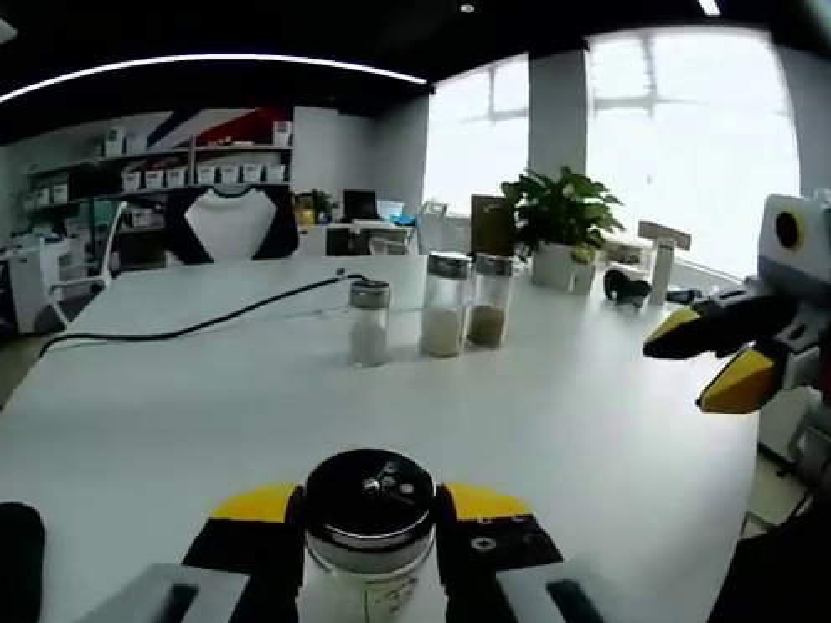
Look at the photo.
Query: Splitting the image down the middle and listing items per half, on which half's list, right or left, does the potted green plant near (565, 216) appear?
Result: right
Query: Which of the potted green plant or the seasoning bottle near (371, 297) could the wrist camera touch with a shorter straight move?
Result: the seasoning bottle
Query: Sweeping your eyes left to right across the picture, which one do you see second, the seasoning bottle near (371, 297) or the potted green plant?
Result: the potted green plant
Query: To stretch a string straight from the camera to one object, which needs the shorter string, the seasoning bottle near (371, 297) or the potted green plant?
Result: the seasoning bottle
